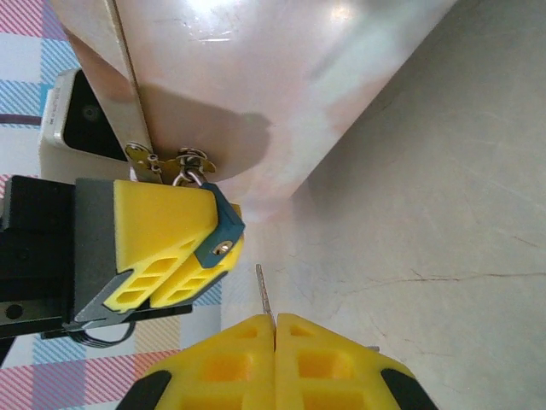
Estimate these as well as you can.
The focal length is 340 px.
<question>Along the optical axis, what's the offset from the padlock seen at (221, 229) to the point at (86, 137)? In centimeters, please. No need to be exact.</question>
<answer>~4 cm.</answer>
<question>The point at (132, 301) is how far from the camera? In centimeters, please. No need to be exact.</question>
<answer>~14 cm.</answer>
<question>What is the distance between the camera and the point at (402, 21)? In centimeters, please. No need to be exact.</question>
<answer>~7 cm.</answer>
